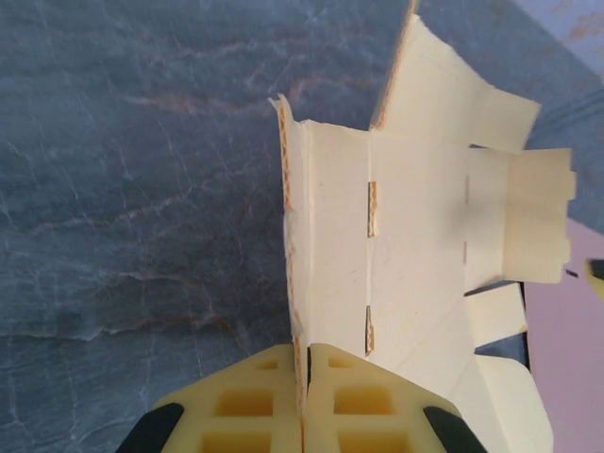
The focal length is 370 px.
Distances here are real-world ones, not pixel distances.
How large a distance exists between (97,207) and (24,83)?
0.055m

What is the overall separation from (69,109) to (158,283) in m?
0.080

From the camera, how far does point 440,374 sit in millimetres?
205

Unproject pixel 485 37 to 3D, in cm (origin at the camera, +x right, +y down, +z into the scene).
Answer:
(20.8, -21.1, 40.7)

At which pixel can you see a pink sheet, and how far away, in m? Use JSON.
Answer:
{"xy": [566, 359], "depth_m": 0.308}

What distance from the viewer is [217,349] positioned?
15.9cm

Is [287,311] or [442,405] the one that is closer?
[442,405]

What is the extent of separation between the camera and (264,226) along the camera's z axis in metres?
0.188

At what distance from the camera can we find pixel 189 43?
190 millimetres

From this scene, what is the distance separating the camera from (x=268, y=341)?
173 mm

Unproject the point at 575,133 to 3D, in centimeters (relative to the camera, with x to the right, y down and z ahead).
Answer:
(37.5, -12.7, 49.6)

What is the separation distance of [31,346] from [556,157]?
0.300 m

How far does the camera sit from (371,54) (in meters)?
0.278

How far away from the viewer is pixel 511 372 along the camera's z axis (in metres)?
0.261

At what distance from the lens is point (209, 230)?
0.171 m

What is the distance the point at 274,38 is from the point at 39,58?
12.8 centimetres

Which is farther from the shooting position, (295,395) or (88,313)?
(88,313)

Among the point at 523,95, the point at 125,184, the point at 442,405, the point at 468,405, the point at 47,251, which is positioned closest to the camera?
the point at 442,405
